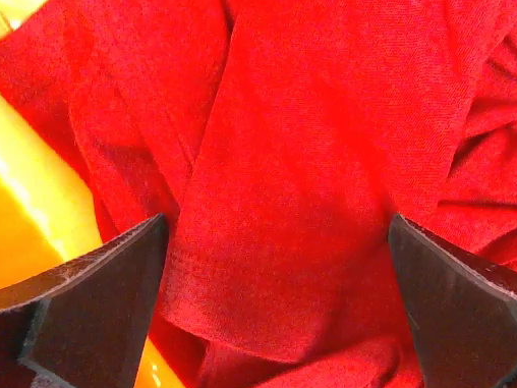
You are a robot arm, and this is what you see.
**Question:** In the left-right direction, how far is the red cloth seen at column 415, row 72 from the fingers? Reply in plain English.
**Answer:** 2 inches to the right or so.

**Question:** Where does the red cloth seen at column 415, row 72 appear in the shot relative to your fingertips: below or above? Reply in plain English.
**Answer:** In the shot, the red cloth seen at column 415, row 72 is above the fingertips.

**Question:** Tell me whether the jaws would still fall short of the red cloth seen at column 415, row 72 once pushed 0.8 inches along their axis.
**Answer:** yes

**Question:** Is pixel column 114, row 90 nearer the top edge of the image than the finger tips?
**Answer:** Yes.

